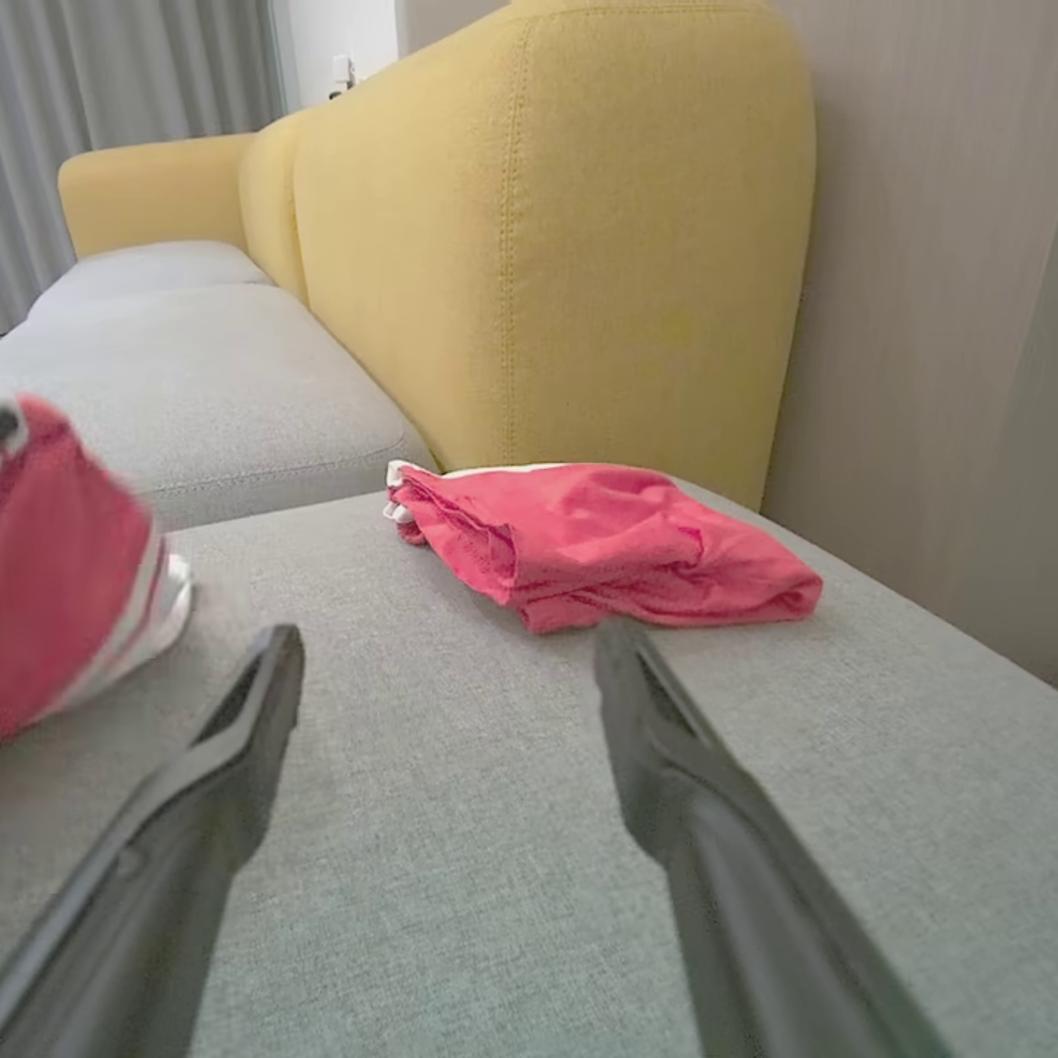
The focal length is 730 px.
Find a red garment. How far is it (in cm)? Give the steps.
Pixel: (689, 570)
Edge pixels: (432, 546), (789, 551)
Span in the image = √((789 - 432)² + (551 - 546)²) = 357 px
Physical span ≈ 16.0 cm
Depth = focal length · physical span / span in the image = 730 · 16.0 / 357 = 32.7 cm
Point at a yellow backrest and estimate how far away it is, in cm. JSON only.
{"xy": [538, 240], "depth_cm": 55.3}
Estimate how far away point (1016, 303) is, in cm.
49.4
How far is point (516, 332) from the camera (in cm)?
59.1
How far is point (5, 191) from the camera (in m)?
3.00
